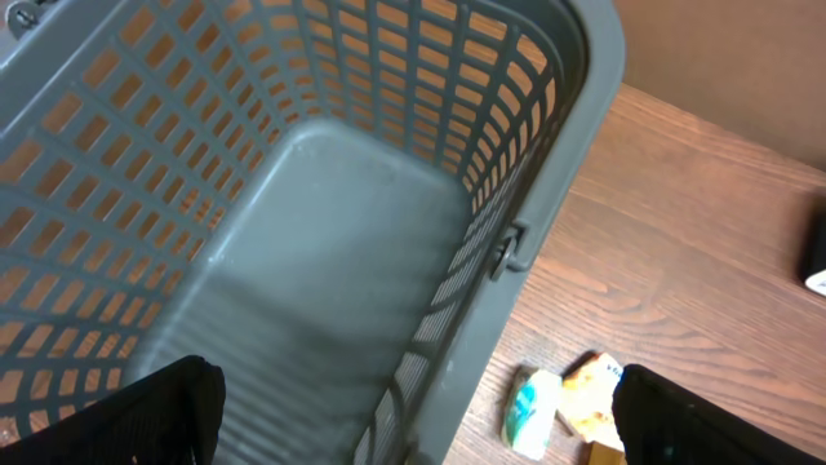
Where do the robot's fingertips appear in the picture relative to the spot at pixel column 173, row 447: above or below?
above
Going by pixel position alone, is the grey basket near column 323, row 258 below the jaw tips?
no
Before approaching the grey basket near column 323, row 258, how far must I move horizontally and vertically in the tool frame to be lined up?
99 mm to the left, then 153 mm down
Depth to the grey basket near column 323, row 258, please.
456 mm
